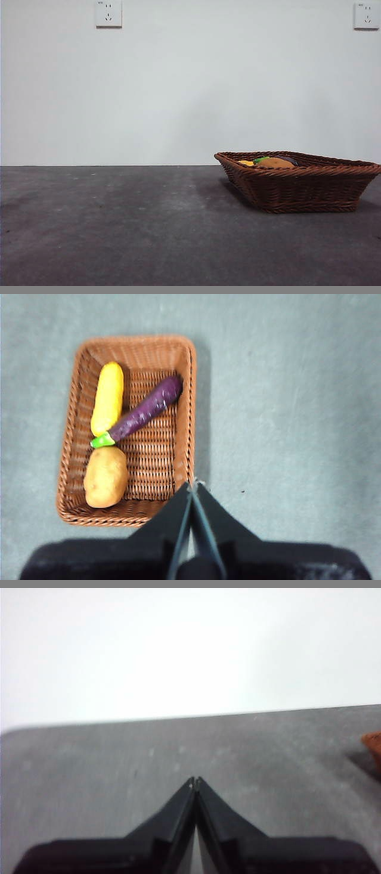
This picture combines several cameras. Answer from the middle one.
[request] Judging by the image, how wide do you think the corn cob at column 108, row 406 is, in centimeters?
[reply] I'd put it at 4.3 cm.
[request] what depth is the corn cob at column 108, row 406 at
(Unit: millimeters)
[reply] The camera is 418 mm from the corn cob at column 108, row 406.
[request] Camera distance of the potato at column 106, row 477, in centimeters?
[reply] Roughly 37.6 cm from the viewpoint.
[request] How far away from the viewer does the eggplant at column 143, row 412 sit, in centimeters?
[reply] 40.6 cm.
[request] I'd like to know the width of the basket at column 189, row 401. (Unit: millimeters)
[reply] Around 194 mm, I'd say.
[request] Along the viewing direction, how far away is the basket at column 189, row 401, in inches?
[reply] 15.8 in.
